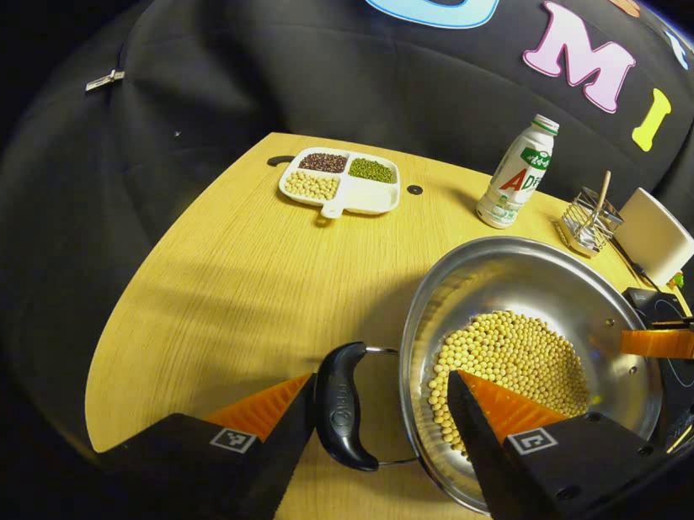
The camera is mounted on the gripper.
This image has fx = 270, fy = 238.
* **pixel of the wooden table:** x=224, y=283
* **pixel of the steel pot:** x=519, y=283
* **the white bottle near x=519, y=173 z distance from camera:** 29.5 centimetres
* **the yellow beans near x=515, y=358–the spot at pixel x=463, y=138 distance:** 52.2 centimetres
